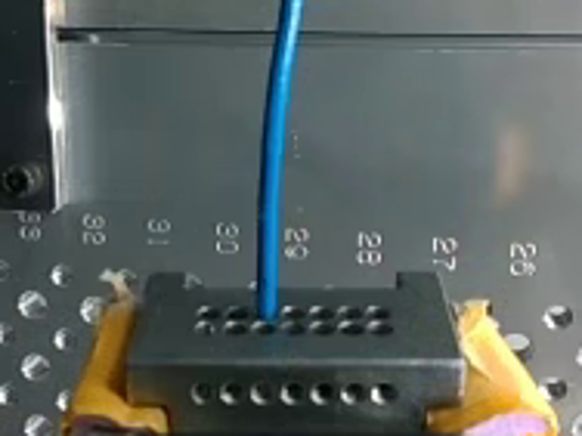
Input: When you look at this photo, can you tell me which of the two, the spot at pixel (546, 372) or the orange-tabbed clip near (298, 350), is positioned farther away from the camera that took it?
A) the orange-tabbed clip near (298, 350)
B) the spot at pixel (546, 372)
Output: B)
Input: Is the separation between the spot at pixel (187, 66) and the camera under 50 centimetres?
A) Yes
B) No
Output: A)
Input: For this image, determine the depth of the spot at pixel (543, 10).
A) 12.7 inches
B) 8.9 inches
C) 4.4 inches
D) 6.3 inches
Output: B)
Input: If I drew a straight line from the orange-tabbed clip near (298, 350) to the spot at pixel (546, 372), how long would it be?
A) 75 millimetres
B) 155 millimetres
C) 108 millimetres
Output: B)
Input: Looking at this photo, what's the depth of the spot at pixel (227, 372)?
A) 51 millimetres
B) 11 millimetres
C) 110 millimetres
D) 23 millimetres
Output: C)
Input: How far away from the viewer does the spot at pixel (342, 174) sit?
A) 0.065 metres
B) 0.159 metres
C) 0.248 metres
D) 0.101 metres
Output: C)
